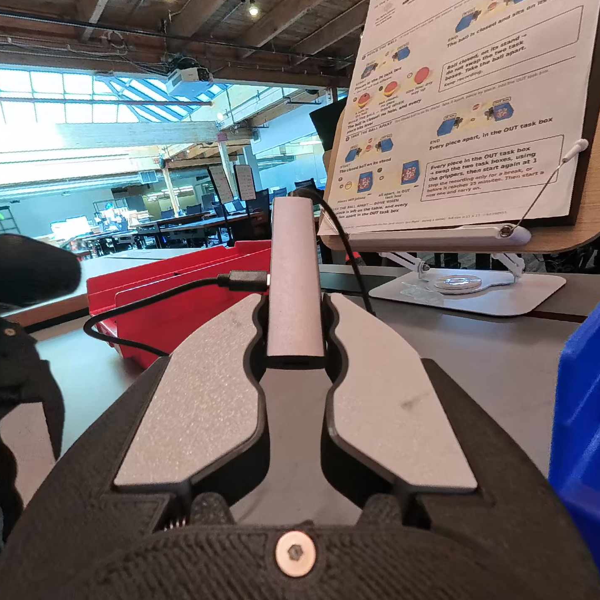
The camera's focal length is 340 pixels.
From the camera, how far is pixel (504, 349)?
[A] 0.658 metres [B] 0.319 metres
[B] 0.319 metres
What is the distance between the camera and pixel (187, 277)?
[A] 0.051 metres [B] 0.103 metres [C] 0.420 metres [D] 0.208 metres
[C] 0.420 metres
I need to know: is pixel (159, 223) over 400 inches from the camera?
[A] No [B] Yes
[A] No
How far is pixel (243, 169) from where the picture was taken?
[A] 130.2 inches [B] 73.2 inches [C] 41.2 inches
[A] 130.2 inches
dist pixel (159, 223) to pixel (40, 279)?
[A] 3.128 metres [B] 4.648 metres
[B] 4.648 metres
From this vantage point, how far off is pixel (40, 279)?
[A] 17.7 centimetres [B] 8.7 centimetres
[A] 17.7 centimetres
